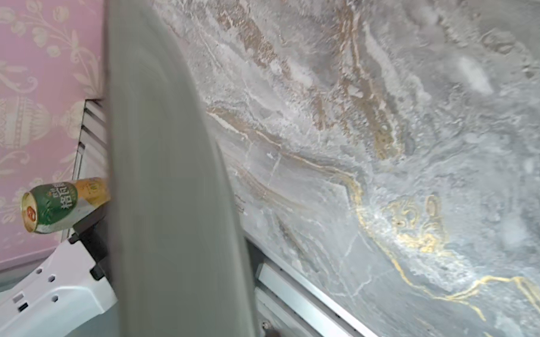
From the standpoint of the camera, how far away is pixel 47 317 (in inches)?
13.86

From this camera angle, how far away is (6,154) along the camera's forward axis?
1.935 feet

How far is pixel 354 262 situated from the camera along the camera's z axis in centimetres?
39.3

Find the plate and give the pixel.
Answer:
(176,240)

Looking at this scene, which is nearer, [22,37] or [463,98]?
[463,98]

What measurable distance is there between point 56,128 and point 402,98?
0.546 m

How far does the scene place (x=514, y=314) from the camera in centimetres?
32.3

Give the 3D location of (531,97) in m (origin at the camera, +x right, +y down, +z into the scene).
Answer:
(0.182, -0.049, 0.296)

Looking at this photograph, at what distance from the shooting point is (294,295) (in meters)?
0.439

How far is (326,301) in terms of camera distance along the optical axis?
0.417 meters

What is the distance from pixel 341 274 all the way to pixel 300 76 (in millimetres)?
184

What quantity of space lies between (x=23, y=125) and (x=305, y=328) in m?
0.494

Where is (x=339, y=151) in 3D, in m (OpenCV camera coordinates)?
(0.064, -0.017, 0.386)

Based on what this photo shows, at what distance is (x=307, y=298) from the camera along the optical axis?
1.410 feet

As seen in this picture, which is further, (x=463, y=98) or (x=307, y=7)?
(x=307, y=7)

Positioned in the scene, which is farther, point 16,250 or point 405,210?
point 16,250

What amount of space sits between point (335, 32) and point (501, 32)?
13.2 centimetres

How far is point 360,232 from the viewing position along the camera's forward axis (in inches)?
15.17
